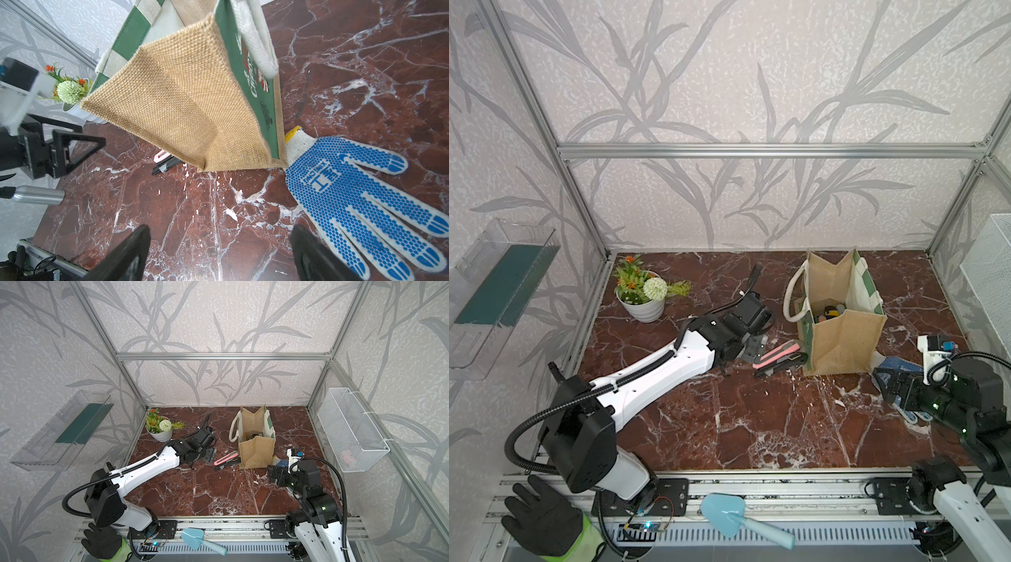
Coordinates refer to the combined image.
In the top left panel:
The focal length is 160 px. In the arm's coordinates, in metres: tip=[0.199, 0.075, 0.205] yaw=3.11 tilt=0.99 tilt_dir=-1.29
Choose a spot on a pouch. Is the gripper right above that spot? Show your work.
Pouch: pixel (189, 101)
Where the gripper would land: (271, 227)
Offset right in the image ≈ -0.061 m
Offset up in the image ≈ 0.136 m
Image right, in the arm's axes = (cos(yaw), sin(yaw)) = (cos(3.11), sin(3.11)) = (-1.000, 0.032)
Image up, in the arm's axes = (-sin(yaw), cos(yaw)) = (-0.032, -1.000)
Move = offset right · image right + offset up · image up = -0.061 · (-1.000, 0.032) + 0.136 · (-0.032, -1.000) = (0.057, -0.138) m
Goal = tip + move = (0.199, 0.075) + (0.057, -0.138) = (0.256, -0.063) m
Distance to move = √(0.057² + (-0.138)²) = 0.149 m
Lined up (within 0.02 m)? 0.149 ≥ 0.02, so no
